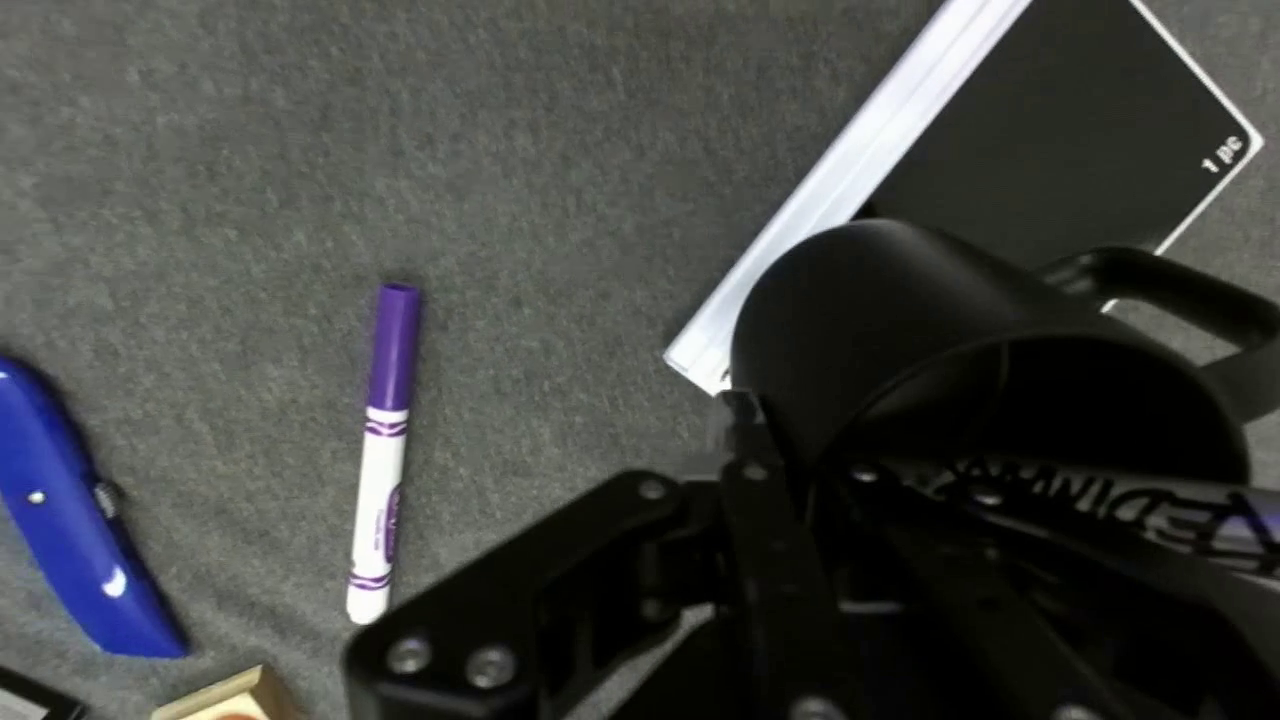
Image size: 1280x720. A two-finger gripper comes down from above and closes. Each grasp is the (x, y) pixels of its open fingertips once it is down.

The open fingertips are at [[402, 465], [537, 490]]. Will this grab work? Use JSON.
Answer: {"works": false, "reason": "finger_hits_object"}

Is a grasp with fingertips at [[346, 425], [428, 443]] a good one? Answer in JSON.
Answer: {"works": true}

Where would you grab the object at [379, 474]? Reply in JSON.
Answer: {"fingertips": [[336, 456], [432, 469]]}

